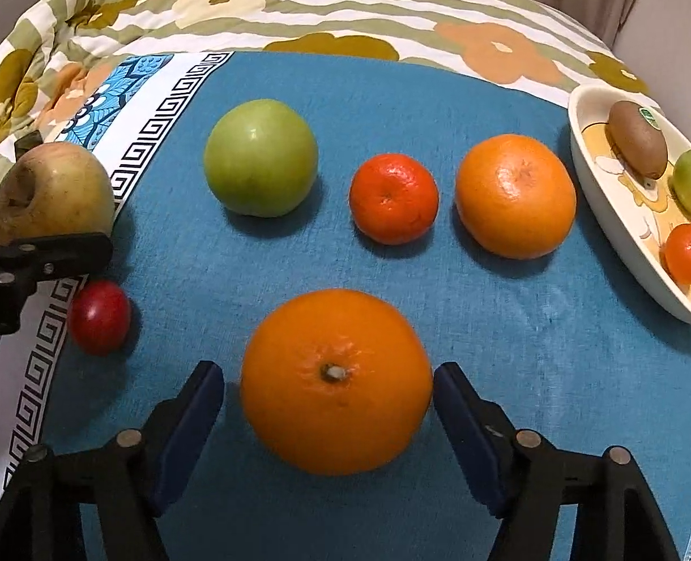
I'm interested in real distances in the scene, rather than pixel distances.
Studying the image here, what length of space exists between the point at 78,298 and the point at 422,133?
0.202 meters

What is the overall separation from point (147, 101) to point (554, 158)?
272mm

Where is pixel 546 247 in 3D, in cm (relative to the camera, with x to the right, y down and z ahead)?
(8.6, -1.4, 13.0)

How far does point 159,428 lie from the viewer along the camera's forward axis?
0.232 feet

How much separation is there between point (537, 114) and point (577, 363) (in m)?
0.182

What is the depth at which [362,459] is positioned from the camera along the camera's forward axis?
87 millimetres

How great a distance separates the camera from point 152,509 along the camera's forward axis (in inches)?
2.02

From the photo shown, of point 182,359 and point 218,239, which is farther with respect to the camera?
point 218,239

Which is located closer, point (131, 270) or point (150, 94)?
point (131, 270)

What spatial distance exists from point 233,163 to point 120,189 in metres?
0.104

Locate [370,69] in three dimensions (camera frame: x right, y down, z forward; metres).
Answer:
(0.020, -0.157, 0.225)

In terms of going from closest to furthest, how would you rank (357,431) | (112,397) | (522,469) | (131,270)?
(522,469)
(357,431)
(112,397)
(131,270)

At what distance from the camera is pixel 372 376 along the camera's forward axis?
88 mm

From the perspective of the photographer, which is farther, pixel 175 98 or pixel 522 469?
pixel 175 98

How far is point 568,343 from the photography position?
138 mm

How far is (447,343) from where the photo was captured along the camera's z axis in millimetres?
139

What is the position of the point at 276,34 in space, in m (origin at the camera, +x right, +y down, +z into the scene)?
(-0.137, -0.513, 0.580)

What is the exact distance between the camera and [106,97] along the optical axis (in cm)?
21.9

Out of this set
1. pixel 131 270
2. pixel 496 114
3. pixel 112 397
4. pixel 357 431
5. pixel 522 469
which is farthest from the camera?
pixel 496 114

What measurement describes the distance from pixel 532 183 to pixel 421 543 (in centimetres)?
14.9

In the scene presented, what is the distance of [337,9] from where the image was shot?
62.3cm

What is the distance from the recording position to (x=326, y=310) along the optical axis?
0.321ft

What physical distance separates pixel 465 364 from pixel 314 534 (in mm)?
92
